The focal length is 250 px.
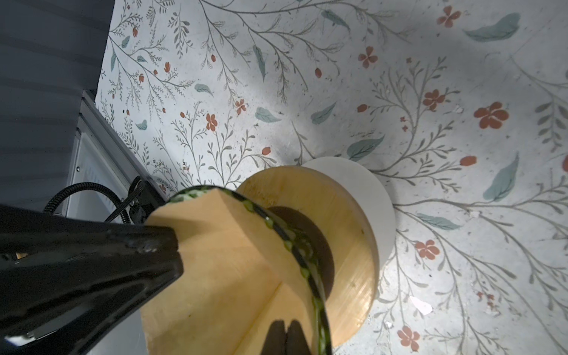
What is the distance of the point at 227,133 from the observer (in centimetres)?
28.6

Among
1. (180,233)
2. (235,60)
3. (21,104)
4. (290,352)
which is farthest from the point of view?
(21,104)

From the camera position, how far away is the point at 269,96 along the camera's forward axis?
0.25 m

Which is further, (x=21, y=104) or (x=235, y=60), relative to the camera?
(x=21, y=104)

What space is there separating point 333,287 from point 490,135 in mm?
143

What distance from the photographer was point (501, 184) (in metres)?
0.17

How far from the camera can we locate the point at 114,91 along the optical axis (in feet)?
1.30

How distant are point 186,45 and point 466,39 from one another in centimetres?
27.8

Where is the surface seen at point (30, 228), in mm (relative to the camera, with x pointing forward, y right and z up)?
(86, -85, -16)

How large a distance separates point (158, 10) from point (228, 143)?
0.619 ft

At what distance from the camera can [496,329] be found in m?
0.17

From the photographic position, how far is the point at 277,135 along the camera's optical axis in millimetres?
253

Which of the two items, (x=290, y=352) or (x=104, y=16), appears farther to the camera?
(x=104, y=16)

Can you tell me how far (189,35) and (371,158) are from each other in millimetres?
247

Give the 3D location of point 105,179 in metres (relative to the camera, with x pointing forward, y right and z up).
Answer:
(0.439, -0.306, -0.004)

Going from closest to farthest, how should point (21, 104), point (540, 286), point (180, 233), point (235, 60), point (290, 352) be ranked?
point (290, 352) < point (180, 233) < point (540, 286) < point (235, 60) < point (21, 104)

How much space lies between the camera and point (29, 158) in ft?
1.49

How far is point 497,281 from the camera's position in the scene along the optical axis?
0.560 ft

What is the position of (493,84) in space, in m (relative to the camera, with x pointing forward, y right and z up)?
(0.165, 0.135, 0.056)

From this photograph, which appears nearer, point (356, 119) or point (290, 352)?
point (290, 352)

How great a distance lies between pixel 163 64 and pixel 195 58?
6.0cm

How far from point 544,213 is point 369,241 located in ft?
0.42

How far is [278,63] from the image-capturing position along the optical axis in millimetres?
245
